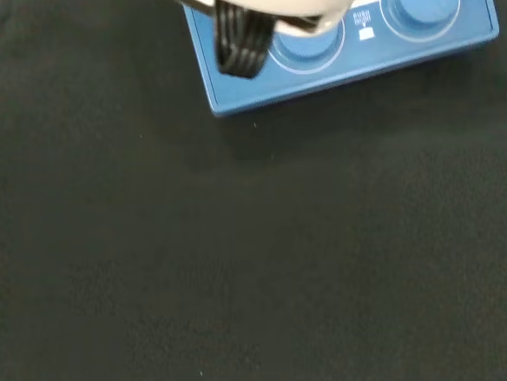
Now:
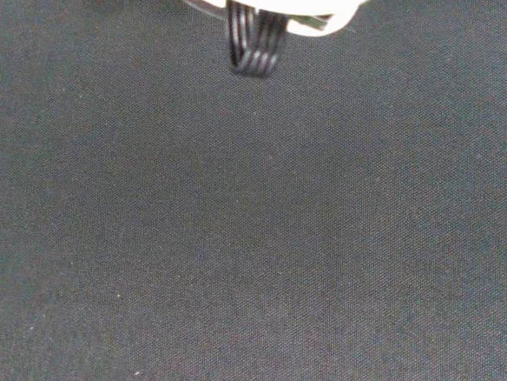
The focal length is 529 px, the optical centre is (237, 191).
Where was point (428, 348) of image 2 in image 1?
out of view
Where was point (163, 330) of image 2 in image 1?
out of view
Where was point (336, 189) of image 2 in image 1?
[360, 296]
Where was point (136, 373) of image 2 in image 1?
out of view
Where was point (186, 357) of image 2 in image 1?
out of view
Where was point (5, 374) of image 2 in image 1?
out of view
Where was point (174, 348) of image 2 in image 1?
out of view
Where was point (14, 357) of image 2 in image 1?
out of view
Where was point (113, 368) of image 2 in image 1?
out of view
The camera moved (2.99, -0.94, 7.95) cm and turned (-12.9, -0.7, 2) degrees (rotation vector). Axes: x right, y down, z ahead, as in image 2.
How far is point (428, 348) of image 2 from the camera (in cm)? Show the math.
In image 1: out of view, so can't triangulate
Depth by eye ≈ 18.5 cm
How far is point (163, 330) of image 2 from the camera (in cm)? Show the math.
In image 1: out of view, so can't triangulate
Depth by eye ≈ 19.4 cm
